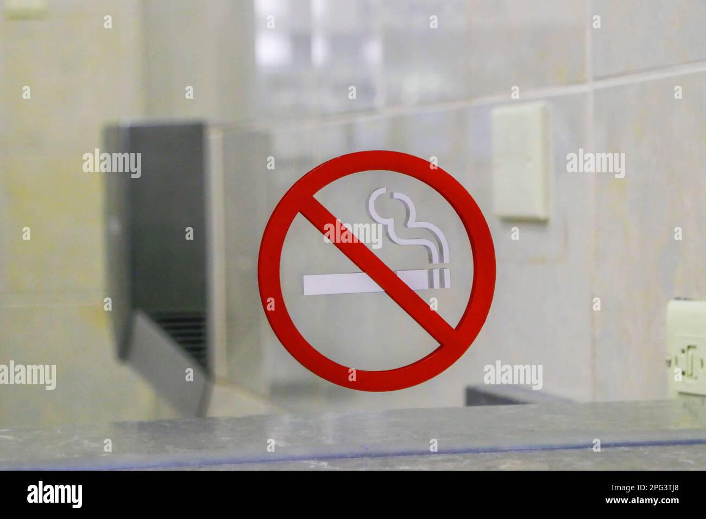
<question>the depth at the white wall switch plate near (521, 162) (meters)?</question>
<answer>Around 1.50 m.</answer>
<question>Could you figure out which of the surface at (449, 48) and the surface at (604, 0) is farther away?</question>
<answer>The surface at (449, 48).</answer>
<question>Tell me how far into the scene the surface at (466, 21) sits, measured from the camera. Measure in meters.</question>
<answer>Around 1.65 m.</answer>
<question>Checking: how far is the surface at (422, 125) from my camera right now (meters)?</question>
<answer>Around 1.72 m.</answer>
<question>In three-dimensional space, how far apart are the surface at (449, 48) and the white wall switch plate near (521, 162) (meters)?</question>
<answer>Around 0.24 m.</answer>
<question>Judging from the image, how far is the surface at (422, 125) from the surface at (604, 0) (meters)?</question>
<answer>Around 0.38 m.</answer>
